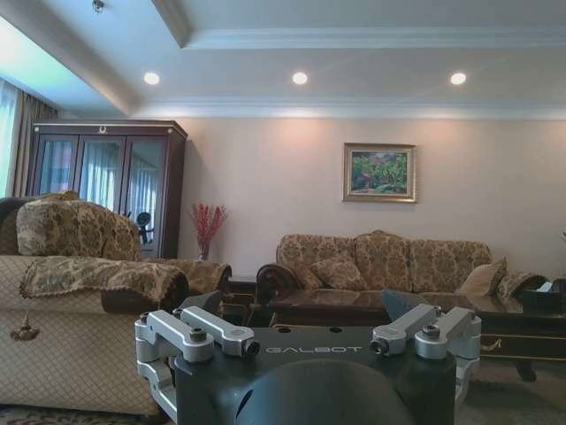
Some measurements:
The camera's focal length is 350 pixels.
Question: Please tell me whether the spot at pixel 96,29 or the spot at pixel 321,74 is farther from the camera.
Answer: the spot at pixel 321,74

Question: Kindly provide the distance between the spot at pixel 226,227 and the spot at pixel 37,50.
Answer: 2.14 metres

Question: So how far away from us is the spot at pixel 24,387 in this picture?
Answer: 1.40 metres

